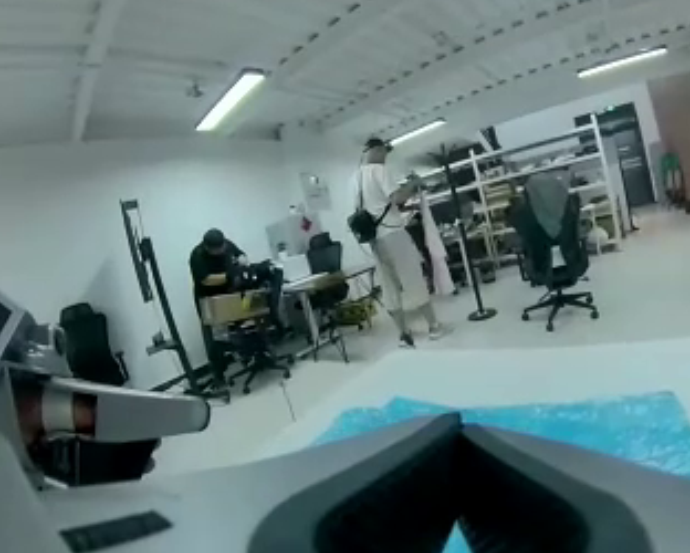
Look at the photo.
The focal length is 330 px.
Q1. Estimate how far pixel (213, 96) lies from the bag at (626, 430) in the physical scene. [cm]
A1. Straight line: 412.5 centimeters.

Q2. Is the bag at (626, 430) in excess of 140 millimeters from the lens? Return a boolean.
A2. true

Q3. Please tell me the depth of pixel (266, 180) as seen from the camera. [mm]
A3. About 4431 millimeters.

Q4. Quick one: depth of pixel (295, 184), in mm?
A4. 4654 millimeters.

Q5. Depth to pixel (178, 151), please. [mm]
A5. 3814 millimeters or so.

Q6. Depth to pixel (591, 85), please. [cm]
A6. I'd say 324.1 centimeters.

